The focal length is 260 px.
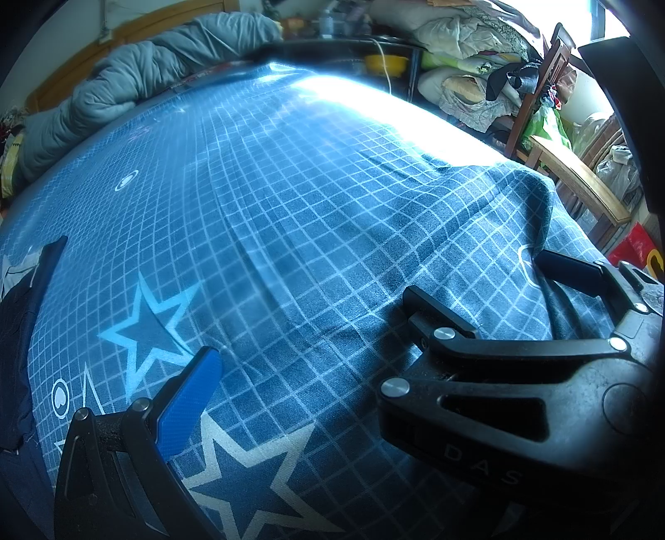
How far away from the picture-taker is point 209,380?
0.333ft

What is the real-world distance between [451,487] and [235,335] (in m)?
0.13

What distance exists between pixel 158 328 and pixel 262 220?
3.94 inches

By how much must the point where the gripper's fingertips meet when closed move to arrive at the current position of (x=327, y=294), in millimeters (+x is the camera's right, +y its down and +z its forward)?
(-2, -28, 10)

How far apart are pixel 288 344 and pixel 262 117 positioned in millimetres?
298

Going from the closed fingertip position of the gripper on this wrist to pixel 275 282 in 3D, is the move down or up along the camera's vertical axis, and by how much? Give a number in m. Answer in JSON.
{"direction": "up", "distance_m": 0.034}

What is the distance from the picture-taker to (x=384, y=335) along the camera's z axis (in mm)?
126

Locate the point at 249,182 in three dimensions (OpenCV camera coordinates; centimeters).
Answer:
(-6.8, -8.3, 19.7)

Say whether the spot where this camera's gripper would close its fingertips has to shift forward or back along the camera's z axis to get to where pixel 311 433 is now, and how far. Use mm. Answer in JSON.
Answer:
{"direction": "back", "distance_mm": 30}

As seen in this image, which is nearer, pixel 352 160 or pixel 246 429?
pixel 246 429

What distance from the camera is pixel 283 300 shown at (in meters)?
0.14

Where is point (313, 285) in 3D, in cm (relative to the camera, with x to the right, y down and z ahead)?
(-1.0, 0.2, 14.3)

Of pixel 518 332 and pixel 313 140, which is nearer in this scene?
pixel 518 332

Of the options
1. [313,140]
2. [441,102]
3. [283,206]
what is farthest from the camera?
[441,102]

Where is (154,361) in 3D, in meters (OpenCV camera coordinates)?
(-0.101, 0.046, 0.117)

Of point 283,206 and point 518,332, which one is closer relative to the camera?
point 518,332

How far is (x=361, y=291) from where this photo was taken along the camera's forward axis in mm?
140

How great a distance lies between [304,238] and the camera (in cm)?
16.3

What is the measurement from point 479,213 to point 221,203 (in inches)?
7.82

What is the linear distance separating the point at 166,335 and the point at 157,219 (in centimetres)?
11.2

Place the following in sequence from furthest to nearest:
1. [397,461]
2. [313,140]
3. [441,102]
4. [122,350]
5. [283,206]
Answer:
1. [441,102]
2. [313,140]
3. [283,206]
4. [122,350]
5. [397,461]

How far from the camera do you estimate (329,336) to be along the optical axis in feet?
0.42

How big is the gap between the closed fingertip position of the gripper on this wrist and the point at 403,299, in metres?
0.05

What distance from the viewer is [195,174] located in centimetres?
21.0

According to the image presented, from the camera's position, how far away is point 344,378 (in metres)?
0.12

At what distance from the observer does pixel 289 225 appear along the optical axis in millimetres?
169

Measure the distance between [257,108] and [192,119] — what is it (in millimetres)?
116
